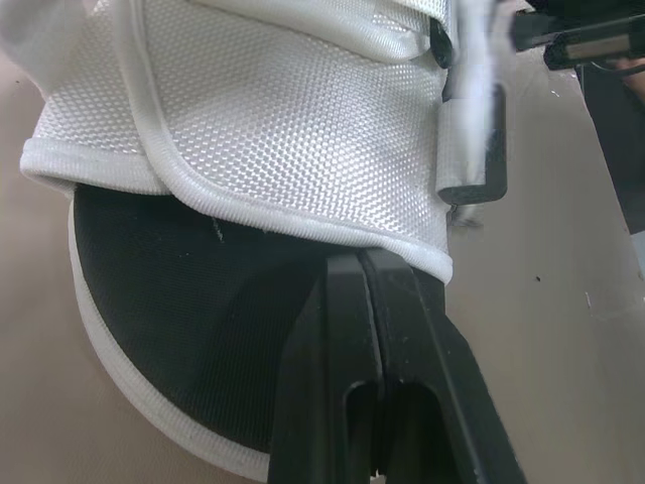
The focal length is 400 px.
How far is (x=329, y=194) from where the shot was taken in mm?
92

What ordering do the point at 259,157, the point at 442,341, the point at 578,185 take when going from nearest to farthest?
the point at 442,341, the point at 259,157, the point at 578,185

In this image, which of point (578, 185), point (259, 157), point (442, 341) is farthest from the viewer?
point (578, 185)

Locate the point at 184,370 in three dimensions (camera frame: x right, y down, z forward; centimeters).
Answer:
(-2.9, 2.7, 8.3)

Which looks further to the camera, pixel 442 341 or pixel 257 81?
pixel 257 81

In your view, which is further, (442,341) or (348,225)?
(348,225)

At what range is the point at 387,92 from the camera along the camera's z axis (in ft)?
0.353

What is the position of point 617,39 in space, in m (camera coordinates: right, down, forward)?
(0.092, -0.063, 0.124)

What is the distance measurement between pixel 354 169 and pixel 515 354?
0.288ft

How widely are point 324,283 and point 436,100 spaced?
0.071 metres

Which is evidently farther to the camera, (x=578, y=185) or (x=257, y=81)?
(x=578, y=185)

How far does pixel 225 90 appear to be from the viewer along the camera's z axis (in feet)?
0.296

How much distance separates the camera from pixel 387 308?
2.54 inches

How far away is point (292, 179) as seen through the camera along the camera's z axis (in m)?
0.090

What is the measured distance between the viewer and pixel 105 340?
8.7 centimetres

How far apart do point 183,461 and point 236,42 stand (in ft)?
0.317

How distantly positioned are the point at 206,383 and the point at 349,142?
64 mm

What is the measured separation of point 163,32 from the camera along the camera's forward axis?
0.090m

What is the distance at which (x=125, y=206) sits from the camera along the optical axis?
0.299ft

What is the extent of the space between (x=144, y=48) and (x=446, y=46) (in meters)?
0.079

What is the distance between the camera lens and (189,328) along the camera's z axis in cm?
8.6

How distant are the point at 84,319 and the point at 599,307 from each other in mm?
177

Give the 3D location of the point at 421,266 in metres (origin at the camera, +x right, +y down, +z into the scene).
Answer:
(0.025, 0.006, 0.100)
